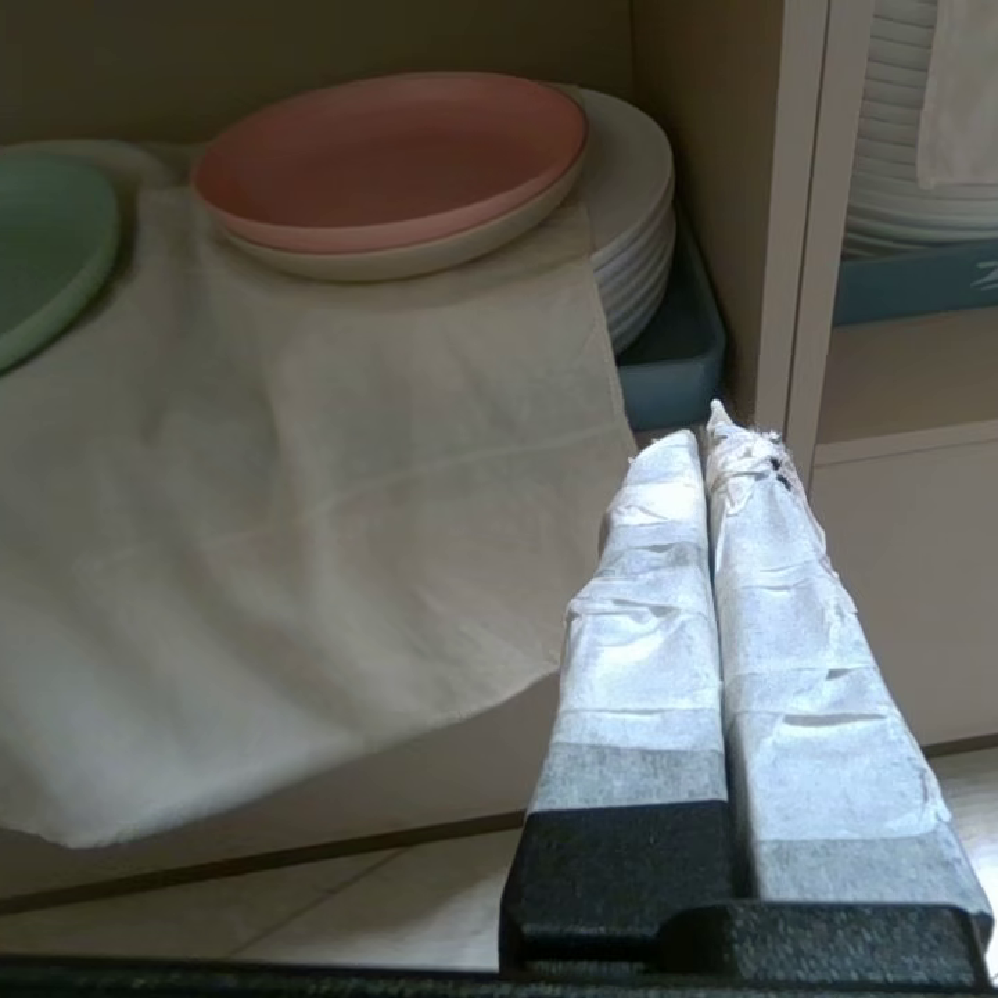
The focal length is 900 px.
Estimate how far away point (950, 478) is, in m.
0.432
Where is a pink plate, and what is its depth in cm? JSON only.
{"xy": [377, 164], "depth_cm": 45.5}
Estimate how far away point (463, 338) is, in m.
0.368
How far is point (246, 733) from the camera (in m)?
0.440
